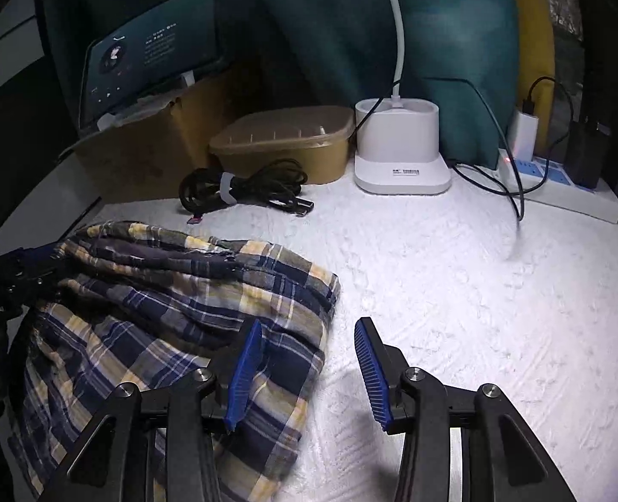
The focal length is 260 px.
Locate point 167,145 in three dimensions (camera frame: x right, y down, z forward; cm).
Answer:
(-15.6, -11.8, 24.2)

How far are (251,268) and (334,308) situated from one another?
0.053 m

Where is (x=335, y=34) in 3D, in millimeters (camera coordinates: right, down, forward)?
(28, -225, 201)

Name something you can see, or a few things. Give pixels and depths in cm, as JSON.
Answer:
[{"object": "plaid pants", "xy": [174, 307], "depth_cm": 12.7}, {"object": "white cover", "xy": [459, 307], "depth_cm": 13.6}]

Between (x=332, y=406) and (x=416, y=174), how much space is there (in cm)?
20.0

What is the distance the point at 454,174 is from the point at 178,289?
0.852 feet

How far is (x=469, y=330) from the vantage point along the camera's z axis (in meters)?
0.125

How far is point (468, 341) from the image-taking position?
4.74 inches

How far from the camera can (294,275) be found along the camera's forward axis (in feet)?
0.454

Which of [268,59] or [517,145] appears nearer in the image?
[517,145]

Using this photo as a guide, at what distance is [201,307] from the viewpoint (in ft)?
0.414

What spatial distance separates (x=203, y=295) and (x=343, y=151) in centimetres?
18.4

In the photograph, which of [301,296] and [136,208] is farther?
[136,208]

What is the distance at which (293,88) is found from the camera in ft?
0.926

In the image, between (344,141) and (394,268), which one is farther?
(344,141)

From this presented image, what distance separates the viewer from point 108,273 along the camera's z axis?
5.07 inches

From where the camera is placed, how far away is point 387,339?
0.439 ft

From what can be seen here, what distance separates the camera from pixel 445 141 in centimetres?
23.7
